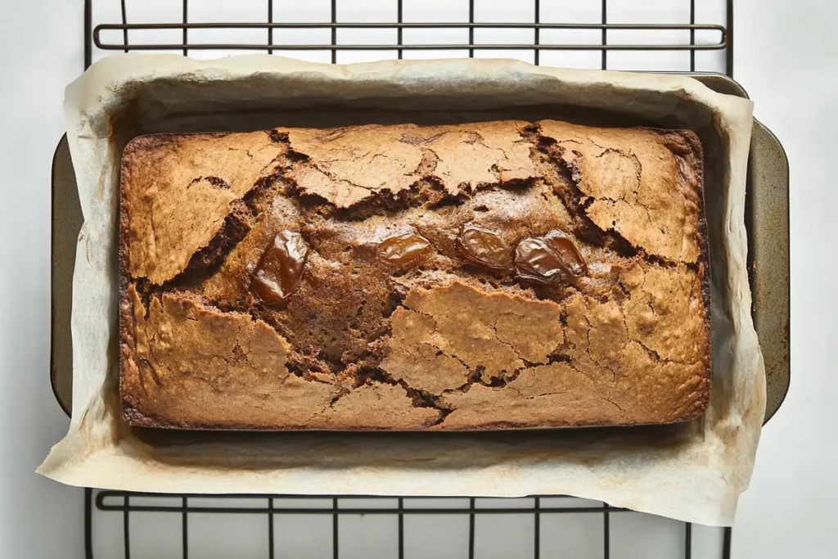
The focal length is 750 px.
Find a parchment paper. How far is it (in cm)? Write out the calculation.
Position in the image: (405, 462)
Endpoints: (83, 236), (757, 351)
Span in pixels = sqrt((757 - 83)**2 + (351 - 236)**2) = 684 px
Physical span ~ 28.0 cm
Depth = focal length * physical span / span in pixels = 750 * 28.0 / 684 = 30.7 cm
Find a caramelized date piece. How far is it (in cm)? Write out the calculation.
Position in the image: (280, 268)
Endpoints: (264, 301), (298, 233)
Span in pixels = sqrt((298 - 264)**2 + (301 - 233)**2) = 76 px
Physical span ~ 2.9 cm
Depth = focal length * physical span / span in pixels = 750 * 2.9 / 76 = 28.6 cm
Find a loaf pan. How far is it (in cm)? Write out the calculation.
Position in the image: (759, 254)
Endpoints: (55, 270), (789, 245)
Span in pixels = sqrt((789 - 55)**2 + (270 - 245)**2) = 734 px
Physical span ~ 29.4 cm
Depth = focal length * physical span / span in pixels = 750 * 29.4 / 734 = 30.0 cm
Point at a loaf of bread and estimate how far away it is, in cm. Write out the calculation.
Position in the image: (413, 276)
Endpoints: (124, 280), (706, 276)
Span in pixels = sqrt((706 - 124)**2 + (280 - 276)**2) = 582 px
Physical span ~ 22.6 cm
Depth = focal length * physical span / span in pixels = 750 * 22.6 / 582 = 29.1 cm
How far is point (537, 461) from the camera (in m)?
0.315
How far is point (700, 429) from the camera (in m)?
0.316
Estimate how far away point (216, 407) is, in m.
0.301
